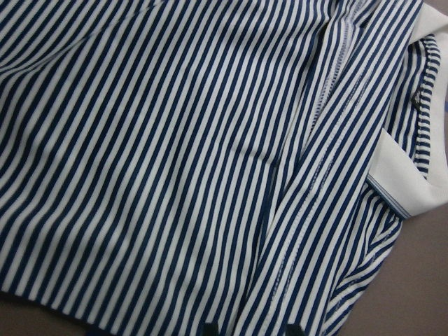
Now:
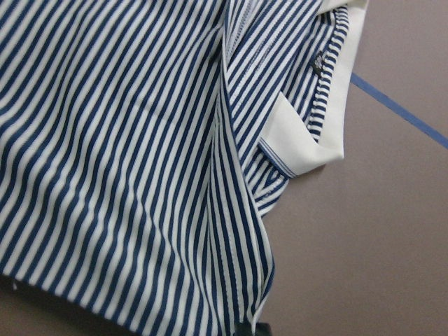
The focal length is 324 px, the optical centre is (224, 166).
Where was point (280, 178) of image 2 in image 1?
[396, 220]
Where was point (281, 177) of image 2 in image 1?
[397, 219]
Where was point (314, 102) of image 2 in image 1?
[418, 138]
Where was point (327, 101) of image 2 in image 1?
[430, 136]
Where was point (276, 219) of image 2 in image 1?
[395, 263]
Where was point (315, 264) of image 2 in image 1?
[435, 304]
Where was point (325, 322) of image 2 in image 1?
out of view
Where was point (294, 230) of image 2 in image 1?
[412, 273]
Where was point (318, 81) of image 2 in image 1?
[418, 116]
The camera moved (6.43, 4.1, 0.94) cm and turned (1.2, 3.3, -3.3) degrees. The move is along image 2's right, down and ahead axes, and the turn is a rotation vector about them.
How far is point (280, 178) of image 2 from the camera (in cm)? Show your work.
Same point in image 1: (396, 220)
Lens distortion: small
Without the rotation = (396, 220) rotated by (-1.2, -3.3, 3.3) degrees = (370, 234)
Disparity in x = 370 − 280 = 90 px
Pixels from centre = 370 − 224 = 146 px
Depth = (focal length × move right − pixels from centre × move ahead) ÷ disparity = (324 × 6.43 − 146 × 0.94) ÷ 90 = (2083.32 − 137.24) ÷ 90 = 1946.08 ÷ 90 = 21.6 cm
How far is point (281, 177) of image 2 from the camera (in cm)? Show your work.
Same point in image 1: (397, 219)
Lens distortion: small
Without the rotation = (397, 219) rotated by (-1.2, -3.3, 3.3) degrees = (371, 234)
Disparity in x = 371 − 281 = 90 px
Pixels from centre = 371 − 224 = 147 px
Depth = (focal length × move right − pixels from centre × move ahead) ÷ disparity = (324 × 6.43 − 147 × 0.94) ÷ 90 = (2083.32 − 138.18) ÷ 90 = 1945.14 ÷ 90 = 21.6 cm
